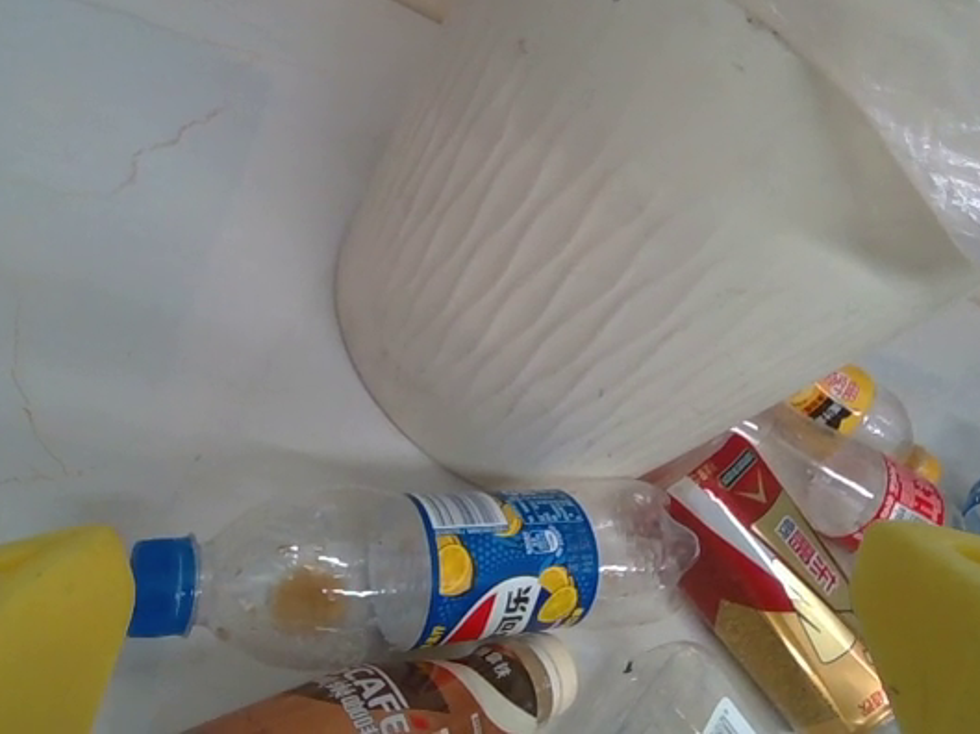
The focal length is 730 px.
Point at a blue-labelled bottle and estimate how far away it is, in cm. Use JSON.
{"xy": [423, 568], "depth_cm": 25.8}
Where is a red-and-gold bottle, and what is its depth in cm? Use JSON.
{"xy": [775, 558], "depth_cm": 33.8}
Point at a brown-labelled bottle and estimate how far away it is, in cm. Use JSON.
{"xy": [386, 697], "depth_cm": 23.1}
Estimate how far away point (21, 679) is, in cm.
7.4
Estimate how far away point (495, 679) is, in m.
0.267
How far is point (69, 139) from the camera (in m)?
0.361
